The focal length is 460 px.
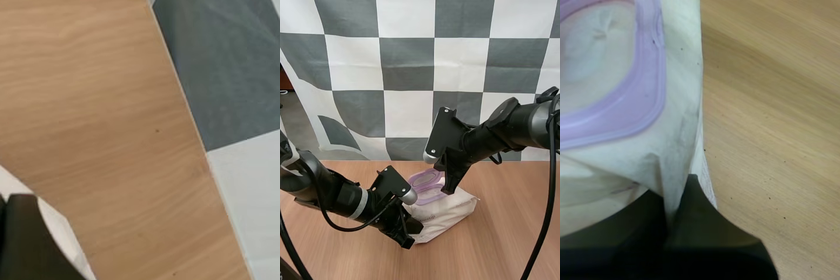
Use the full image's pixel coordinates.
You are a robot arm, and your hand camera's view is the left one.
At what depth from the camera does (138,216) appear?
0.305 metres

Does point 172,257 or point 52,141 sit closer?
point 52,141

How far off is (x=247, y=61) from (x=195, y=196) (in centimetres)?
10.0

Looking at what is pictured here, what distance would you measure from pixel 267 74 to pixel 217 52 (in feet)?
0.128

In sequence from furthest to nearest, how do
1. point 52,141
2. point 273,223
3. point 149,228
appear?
point 273,223 → point 149,228 → point 52,141

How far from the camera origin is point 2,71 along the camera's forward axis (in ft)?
0.893

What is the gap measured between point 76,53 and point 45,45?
0.023 m

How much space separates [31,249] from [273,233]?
0.277 meters

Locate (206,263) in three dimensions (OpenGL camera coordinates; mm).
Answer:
(43, -81, -327)

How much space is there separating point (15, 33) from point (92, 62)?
2.25 inches

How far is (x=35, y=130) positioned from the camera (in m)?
0.277

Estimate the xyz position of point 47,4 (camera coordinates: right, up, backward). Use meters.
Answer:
(-0.063, 0.093, -0.301)

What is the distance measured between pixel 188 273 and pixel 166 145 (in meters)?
0.085

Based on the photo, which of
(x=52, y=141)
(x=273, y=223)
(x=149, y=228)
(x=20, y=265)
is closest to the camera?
(x=20, y=265)

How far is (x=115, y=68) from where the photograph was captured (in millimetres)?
322

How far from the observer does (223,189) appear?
34.9 centimetres

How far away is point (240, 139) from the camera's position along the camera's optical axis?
33.7cm

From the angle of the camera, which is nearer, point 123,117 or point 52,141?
point 52,141

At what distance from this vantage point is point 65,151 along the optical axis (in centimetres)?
28.5

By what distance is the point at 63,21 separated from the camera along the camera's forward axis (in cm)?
30.5

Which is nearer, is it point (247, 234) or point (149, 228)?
point (149, 228)

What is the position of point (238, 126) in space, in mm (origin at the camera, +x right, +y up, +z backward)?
(67, 10, -337)

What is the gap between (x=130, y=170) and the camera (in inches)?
12.17
